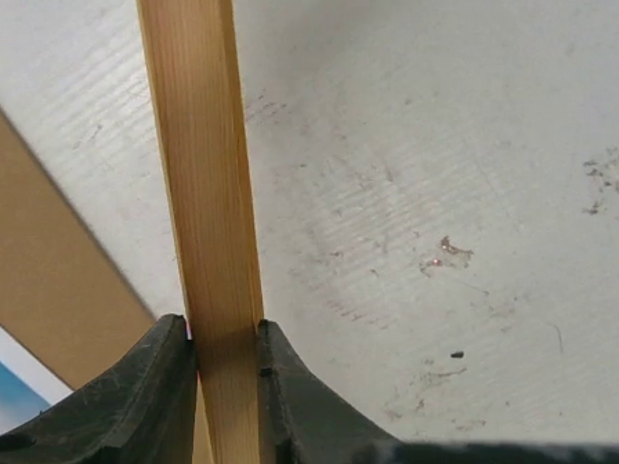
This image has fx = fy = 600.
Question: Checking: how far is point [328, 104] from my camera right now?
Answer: Point [328, 104] sits about 22.4 centimetres away.

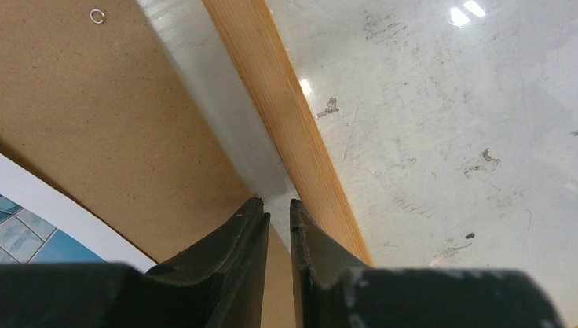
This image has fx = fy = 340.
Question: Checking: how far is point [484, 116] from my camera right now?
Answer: Point [484, 116] sits about 16.8 centimetres away.

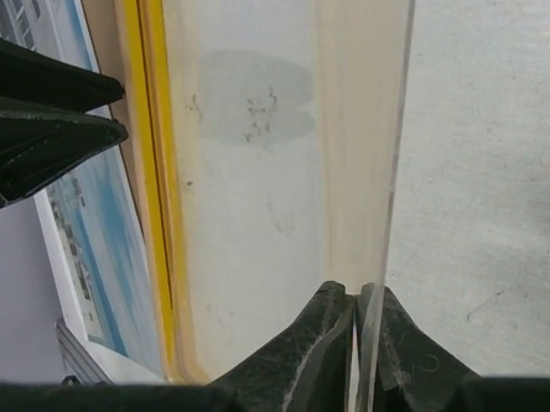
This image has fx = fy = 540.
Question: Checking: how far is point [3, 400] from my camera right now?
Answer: Point [3, 400] sits about 3.6 centimetres away.

